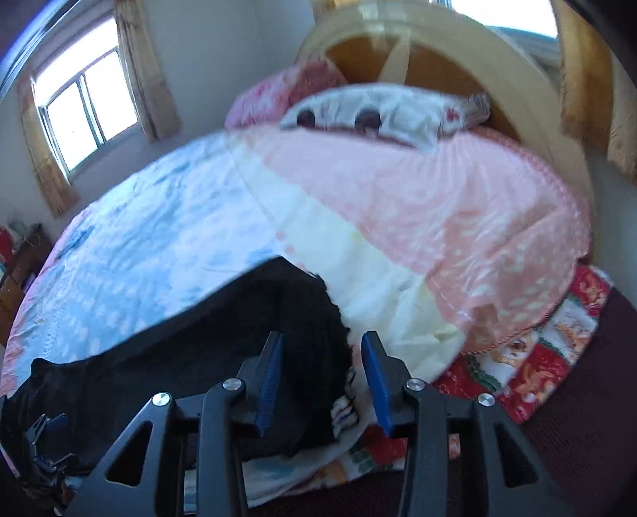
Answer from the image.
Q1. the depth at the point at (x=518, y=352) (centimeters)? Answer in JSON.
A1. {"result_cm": 14.4}

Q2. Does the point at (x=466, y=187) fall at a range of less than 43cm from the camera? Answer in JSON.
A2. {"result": true}

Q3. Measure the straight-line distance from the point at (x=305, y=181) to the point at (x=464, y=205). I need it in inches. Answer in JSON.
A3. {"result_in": 10.1}

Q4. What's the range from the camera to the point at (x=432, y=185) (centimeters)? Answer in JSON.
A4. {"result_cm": 27.0}

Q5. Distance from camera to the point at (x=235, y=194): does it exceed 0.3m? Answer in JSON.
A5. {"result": true}

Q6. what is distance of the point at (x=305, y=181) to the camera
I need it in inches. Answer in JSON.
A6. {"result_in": 15.2}

